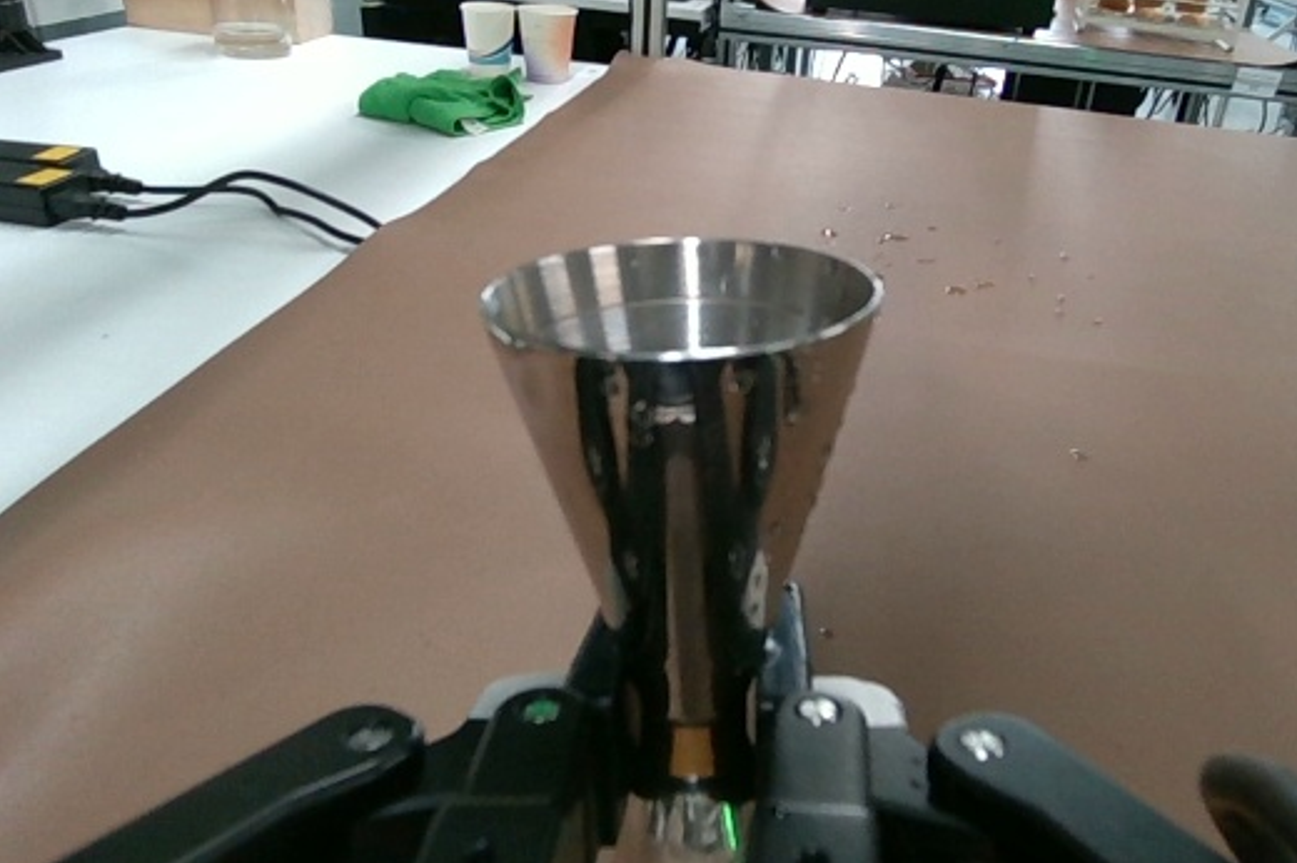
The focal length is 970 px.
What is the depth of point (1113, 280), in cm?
75.2
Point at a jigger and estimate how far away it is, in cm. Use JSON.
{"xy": [682, 370], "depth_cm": 9.6}
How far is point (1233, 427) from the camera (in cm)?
55.9
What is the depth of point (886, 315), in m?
0.657
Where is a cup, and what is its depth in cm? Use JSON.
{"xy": [547, 23], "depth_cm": 118.8}
